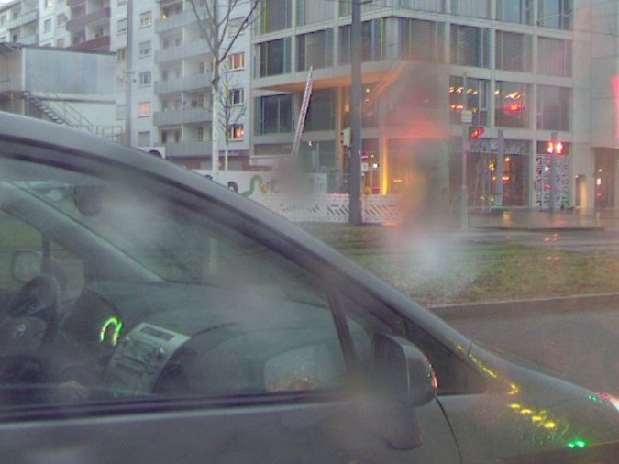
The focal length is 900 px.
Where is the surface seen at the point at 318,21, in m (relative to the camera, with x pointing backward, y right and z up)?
(-61.15, 0.49, 13.60)

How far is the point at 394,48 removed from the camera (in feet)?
186

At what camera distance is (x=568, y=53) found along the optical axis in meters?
67.3

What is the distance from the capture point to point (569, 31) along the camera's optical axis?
67.5 meters

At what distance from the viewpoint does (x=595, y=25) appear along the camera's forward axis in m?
67.8

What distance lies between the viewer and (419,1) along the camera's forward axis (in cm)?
5794

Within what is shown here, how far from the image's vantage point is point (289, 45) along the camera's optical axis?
63.1 meters

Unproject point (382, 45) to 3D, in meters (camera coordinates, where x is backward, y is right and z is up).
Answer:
(-56.75, 4.29, 11.08)

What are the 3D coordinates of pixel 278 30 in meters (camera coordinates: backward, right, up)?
(-64.32, -2.34, 13.82)

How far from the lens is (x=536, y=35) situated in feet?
214

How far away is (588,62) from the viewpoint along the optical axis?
224 feet

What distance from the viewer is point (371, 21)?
57.3m
